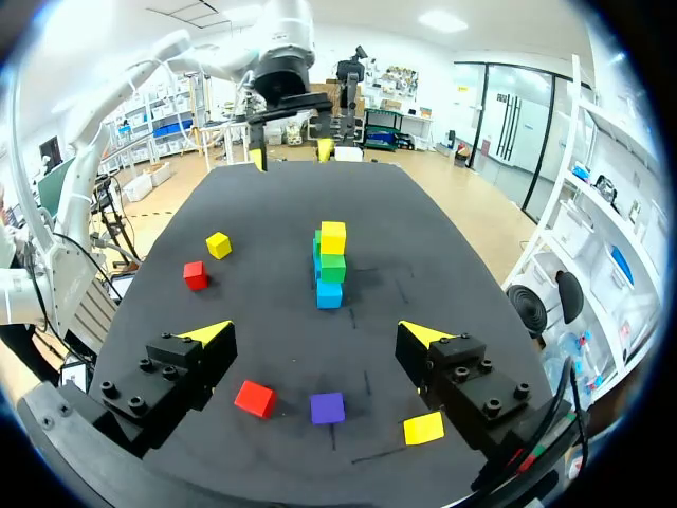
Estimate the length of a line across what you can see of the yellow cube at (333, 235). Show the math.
Actual span ≈ 3.9 cm
Opposite edges: (333, 222), (333, 253)
Span in the image = 253 − 222 = 31 px
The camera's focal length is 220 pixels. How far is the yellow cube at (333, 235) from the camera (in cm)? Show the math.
Distance from the camera = focal length × actual span / span in the image = 220 × 3.9 / 31 = 27.7 cm
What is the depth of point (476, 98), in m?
2.816
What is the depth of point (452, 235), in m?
0.438
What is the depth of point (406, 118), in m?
3.712
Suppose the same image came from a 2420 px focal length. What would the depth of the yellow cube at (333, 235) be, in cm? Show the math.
Distance from the camera = focal length × actual span / span in the image = 2420 × 3.9 / 31 = 304.5 cm
